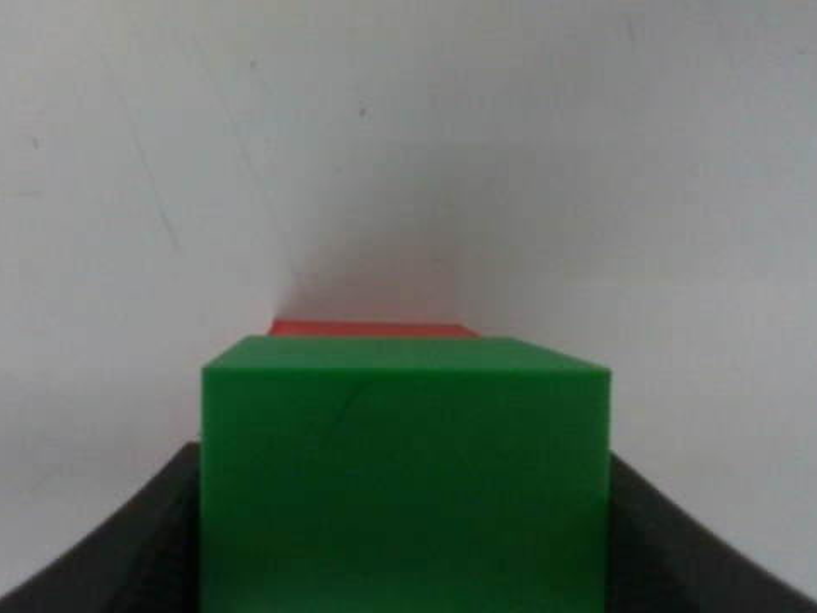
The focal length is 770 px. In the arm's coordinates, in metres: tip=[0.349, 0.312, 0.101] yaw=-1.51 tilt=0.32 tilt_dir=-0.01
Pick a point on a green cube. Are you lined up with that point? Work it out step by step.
Green cube: at (407, 452)
Where the gripper would land: (388, 509)
Error right in the image: about 0.001 m
Error up in the image: about 0.012 m
Image right, in the arm's axes = (cos(yaw), sin(yaw)) = (cos(-1.51), sin(-1.51)) = (0.061, -0.998)
Image up, in the arm's axes = (-sin(yaw), cos(yaw)) = (0.998, 0.061)
Move = error right * image right + error up * image up = 0.001 * (0.061, -0.998) + 0.012 * (0.998, 0.061) = (0.012, 0.000) m
Target = tip + move = (0.349, 0.312) + (0.012, 0.000) = (0.361, 0.312) m
Distance to move = sqrt(0.012^2 + 0.000^2) = 0.012 m
Lined up (within 0.02 m)? 0.012 < 0.02, so yes
